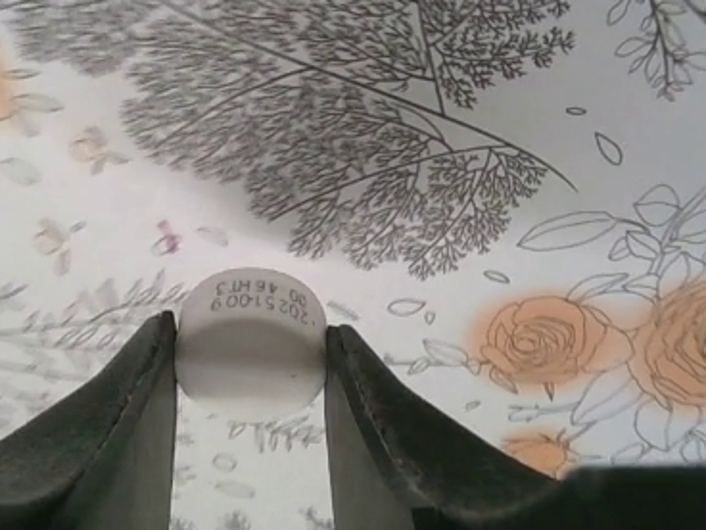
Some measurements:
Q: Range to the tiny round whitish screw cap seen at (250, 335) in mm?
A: 137 mm
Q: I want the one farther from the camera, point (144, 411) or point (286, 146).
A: point (286, 146)
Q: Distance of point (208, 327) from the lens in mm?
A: 137 mm
